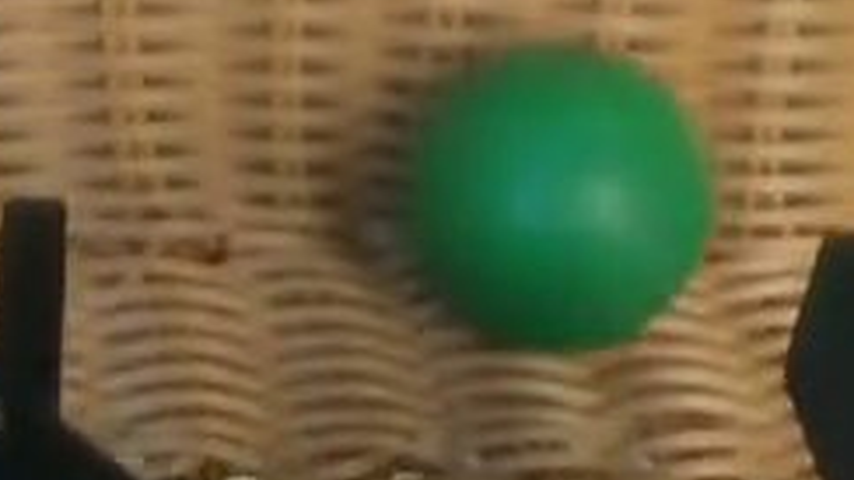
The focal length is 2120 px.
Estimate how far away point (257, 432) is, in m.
0.313
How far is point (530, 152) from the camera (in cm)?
30.6
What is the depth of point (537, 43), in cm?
32.3
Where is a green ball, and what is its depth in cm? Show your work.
Location: (565, 201)
Endpoints: (561, 47), (561, 348)
Size in pixels = 348 - 47 = 301 px
Real size ~ 4.4 cm
Depth = focal length * real size / size in pixels = 2120 * 4.4 / 301 = 31.0 cm
